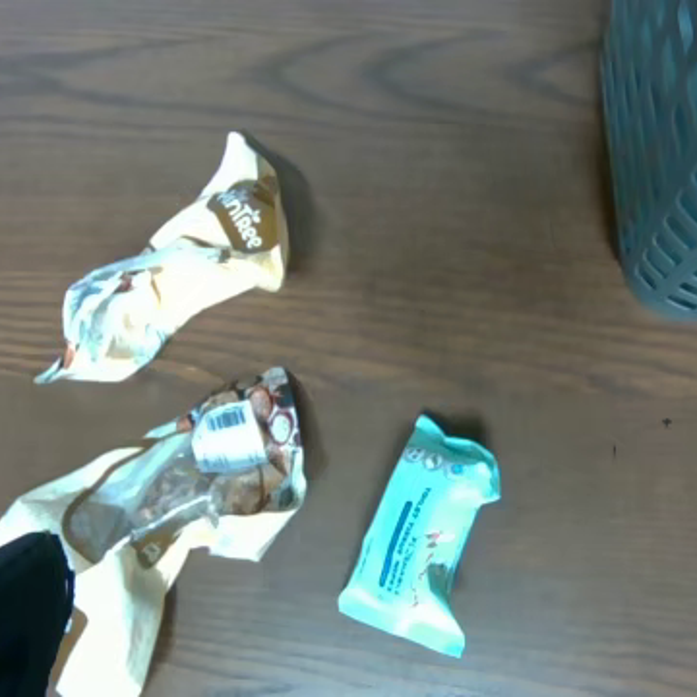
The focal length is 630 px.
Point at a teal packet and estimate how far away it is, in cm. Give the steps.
Position in the image: (446, 475)
Edge pixels: (396, 633), (477, 446)
Size in pixels = sqrt((477 - 396)^2 + (633 - 446)^2) = 204 px
True size ≈ 11.1 cm
Distance = focal length * true size / size in pixels = 630 * 11.1 / 204 = 34.3 cm
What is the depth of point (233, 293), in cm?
43.4
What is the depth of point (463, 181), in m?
0.456
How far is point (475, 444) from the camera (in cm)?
36.6
